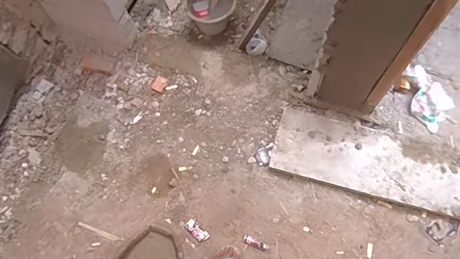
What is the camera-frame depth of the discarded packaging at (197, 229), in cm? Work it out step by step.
Edge pixels: (186, 222), (206, 240)
Physical size across the line of sight ≈ 11.3 cm
Size in the image = √((206 - 186)² + (240 - 222)²) = 27 px
Focal length ≈ 330 px
Depth = focal length · physical size / size in the image = 330 · 11.3 / 27 = 138.1 cm
